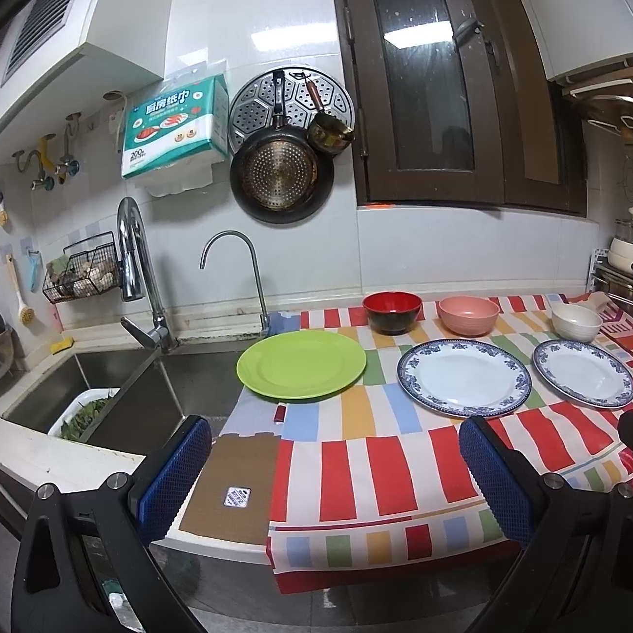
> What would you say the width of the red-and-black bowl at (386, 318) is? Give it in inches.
roughly 3.7 inches
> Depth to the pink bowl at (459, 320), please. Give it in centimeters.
The camera is 50.1 centimeters from the pink bowl at (459, 320).
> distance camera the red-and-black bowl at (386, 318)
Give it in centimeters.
It's roughly 52.5 centimeters from the lens.
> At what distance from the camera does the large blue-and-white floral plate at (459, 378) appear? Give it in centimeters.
41.7 centimeters from the camera.
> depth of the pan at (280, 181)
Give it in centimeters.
Around 52.7 centimeters.
